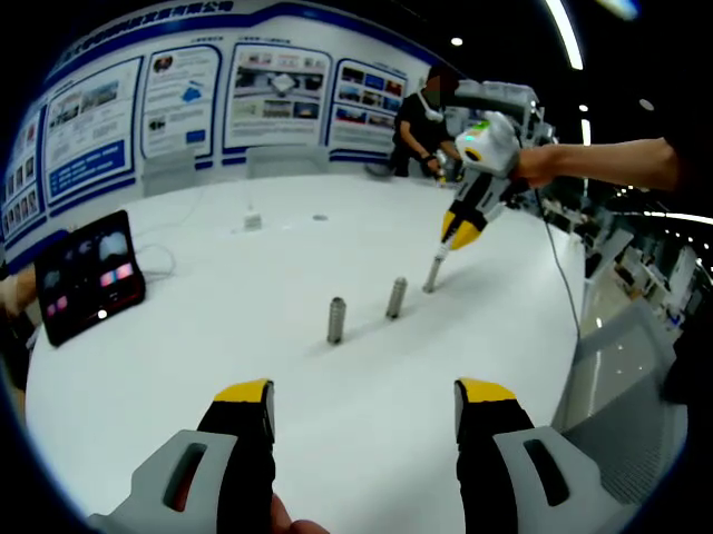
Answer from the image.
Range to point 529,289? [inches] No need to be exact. The camera is 16 inches from point 529,289.
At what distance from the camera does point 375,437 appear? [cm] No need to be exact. Close to 16 centimeters.
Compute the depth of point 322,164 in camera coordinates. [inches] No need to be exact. Looks like 43 inches.
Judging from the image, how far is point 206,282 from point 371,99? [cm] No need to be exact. About 258 centimeters.
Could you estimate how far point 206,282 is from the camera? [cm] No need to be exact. It's about 30 centimeters away.
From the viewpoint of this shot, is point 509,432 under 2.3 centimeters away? No.
